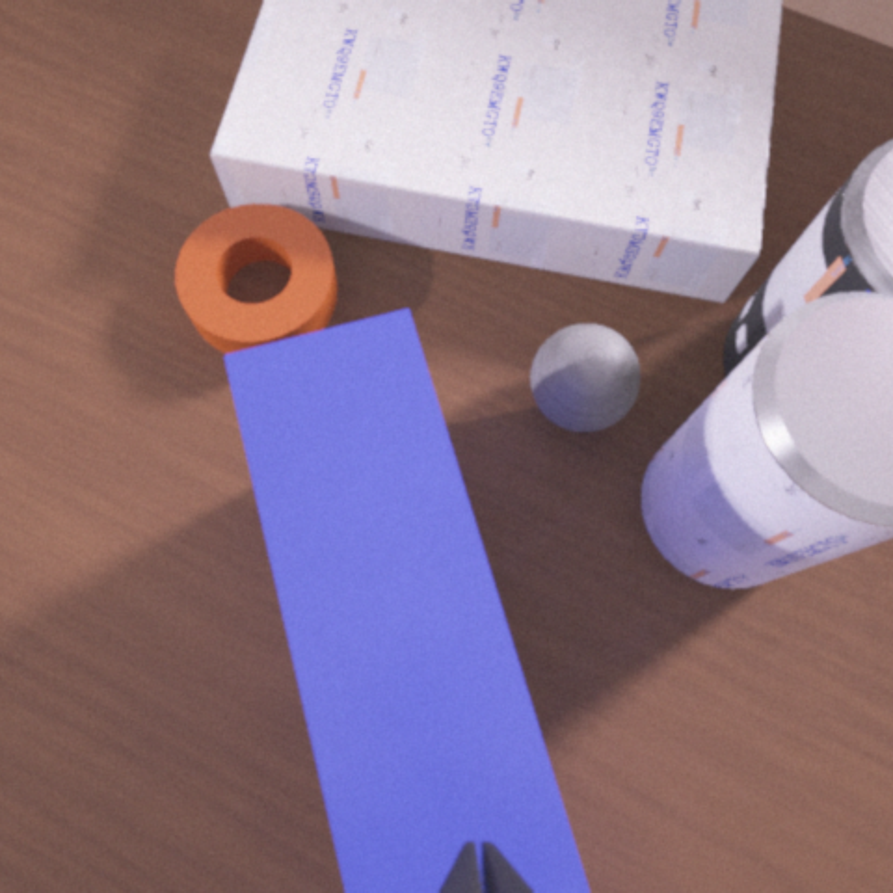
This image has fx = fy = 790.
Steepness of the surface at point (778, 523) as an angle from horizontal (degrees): 90
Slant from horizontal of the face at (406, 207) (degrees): 90
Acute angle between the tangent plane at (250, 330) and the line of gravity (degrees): 89
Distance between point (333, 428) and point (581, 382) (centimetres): 11.6
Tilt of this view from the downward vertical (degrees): 18
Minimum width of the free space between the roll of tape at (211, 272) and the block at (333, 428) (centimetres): 4.8
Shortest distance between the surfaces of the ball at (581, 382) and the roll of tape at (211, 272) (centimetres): 9.0
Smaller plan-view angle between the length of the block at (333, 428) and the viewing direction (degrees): 21
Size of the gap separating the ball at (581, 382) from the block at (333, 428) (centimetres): 4.9
